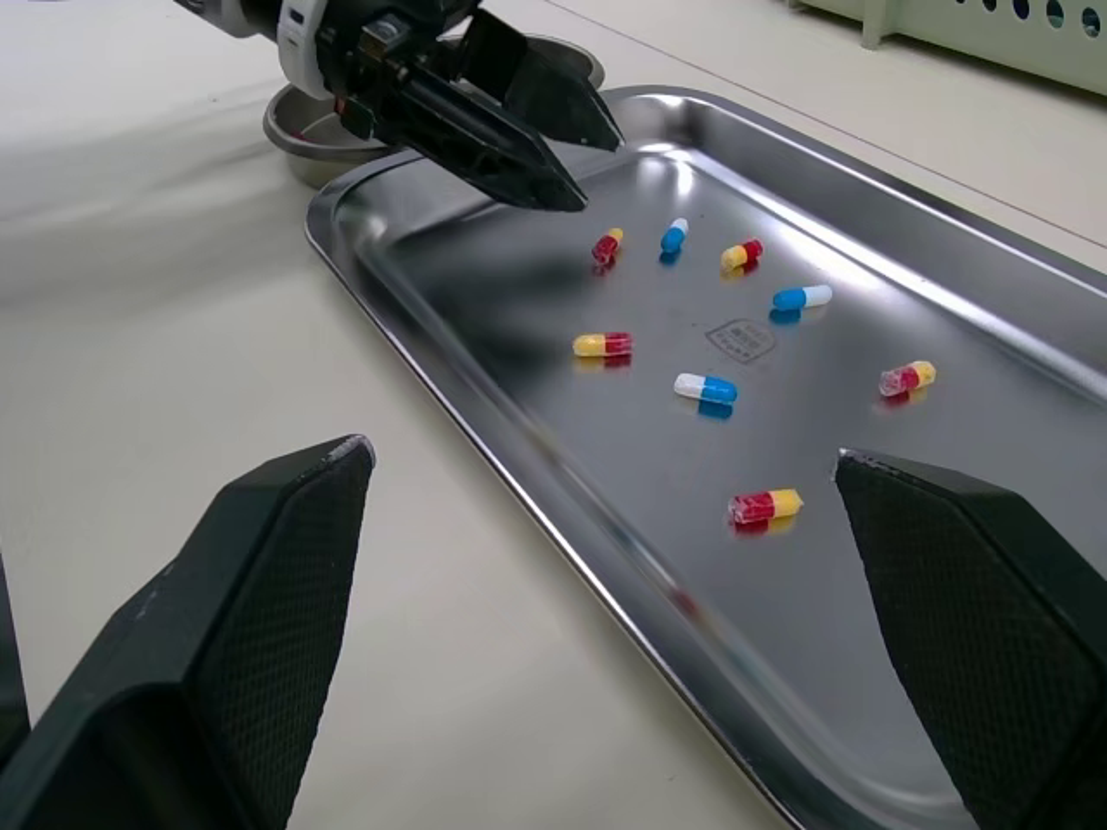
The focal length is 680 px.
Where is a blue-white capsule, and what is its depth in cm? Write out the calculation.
Location: (716, 389)
Edges: (676, 383), (737, 393)
Size in the image = √((737 - 676)² + (393 - 383)²) = 62 px
True size ≈ 2.0 cm
Distance = focal length · true size / size in the image = 680 · 2.0 / 62 = 21.9 cm
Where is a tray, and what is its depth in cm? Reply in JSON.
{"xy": [758, 623], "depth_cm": 16.7}
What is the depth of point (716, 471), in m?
0.20
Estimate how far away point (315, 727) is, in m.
0.08
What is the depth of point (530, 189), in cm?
24.3
